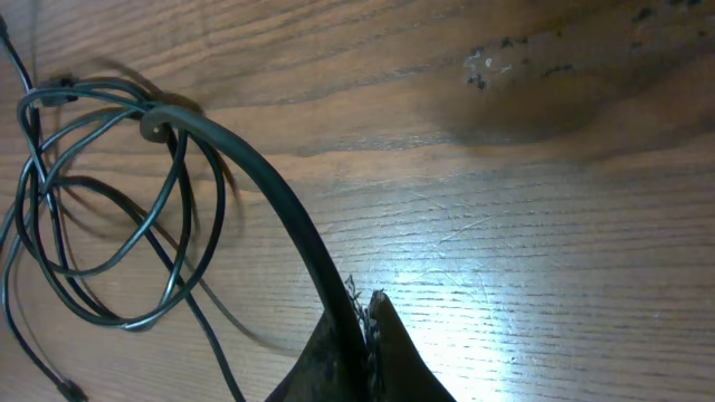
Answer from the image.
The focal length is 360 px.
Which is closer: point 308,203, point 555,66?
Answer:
Point 555,66.
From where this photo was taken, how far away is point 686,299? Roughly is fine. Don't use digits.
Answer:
Five inches.
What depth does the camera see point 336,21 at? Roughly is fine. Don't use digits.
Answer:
Six inches.
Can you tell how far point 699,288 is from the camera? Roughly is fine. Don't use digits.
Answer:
Five inches.
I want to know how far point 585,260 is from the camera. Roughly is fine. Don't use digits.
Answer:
Six inches.
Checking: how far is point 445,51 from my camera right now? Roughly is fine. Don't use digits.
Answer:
Six inches.
